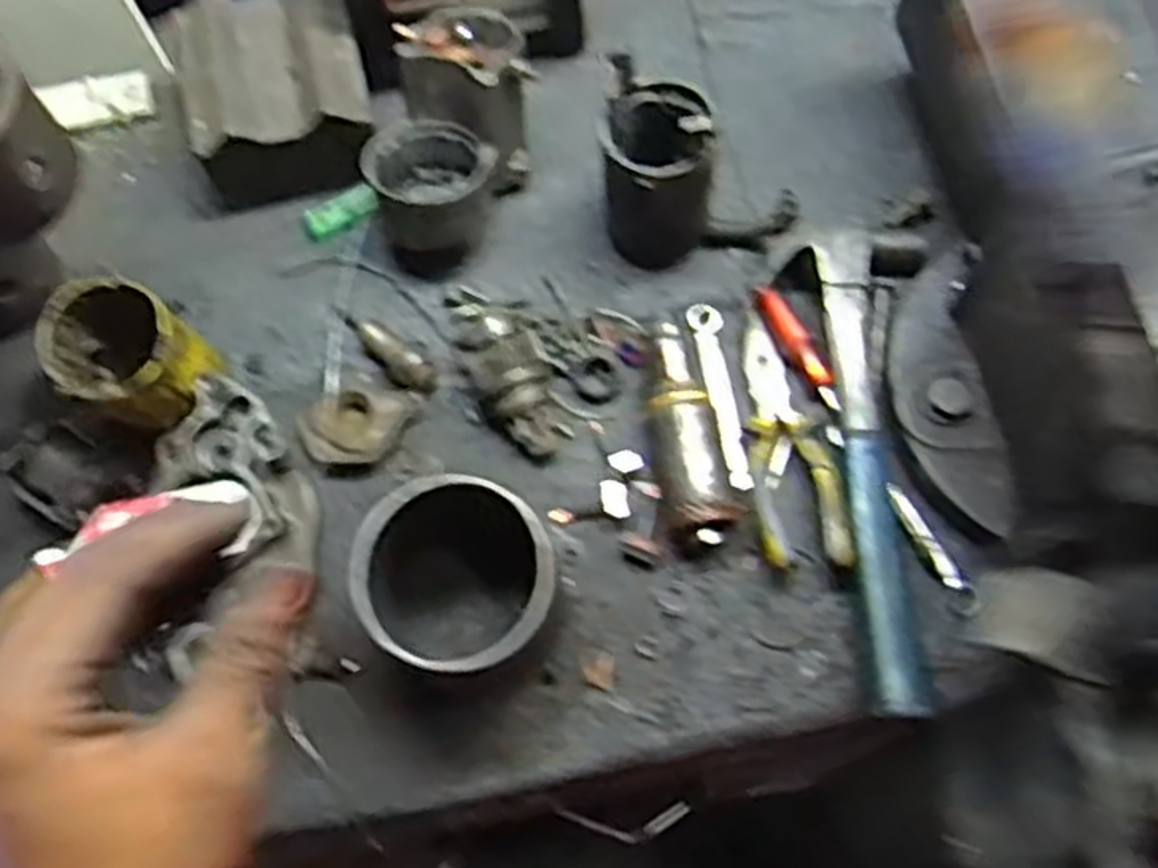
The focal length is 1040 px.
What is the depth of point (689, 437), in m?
0.655
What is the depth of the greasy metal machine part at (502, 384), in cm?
70.0
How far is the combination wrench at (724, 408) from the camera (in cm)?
70.4
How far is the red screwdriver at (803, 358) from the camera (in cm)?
70.0
